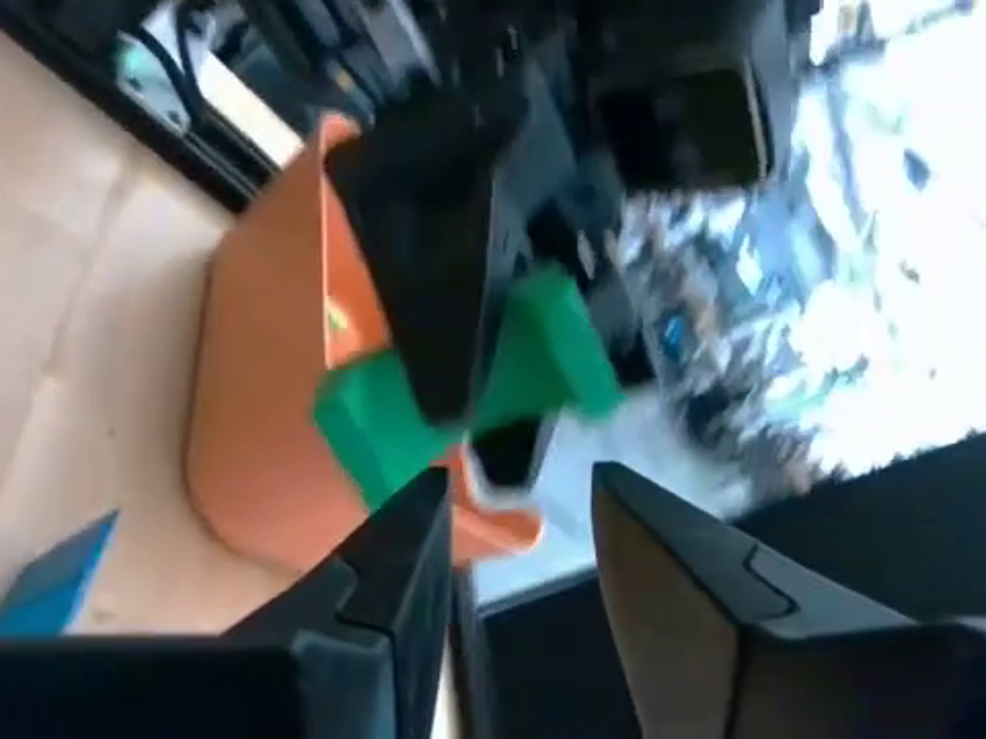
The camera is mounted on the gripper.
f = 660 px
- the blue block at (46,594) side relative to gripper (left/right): left
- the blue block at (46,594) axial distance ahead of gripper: 85 millimetres
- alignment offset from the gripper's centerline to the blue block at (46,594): 147 millimetres to the left and 92 millimetres down
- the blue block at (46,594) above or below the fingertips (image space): below
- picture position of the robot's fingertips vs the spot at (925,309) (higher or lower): lower
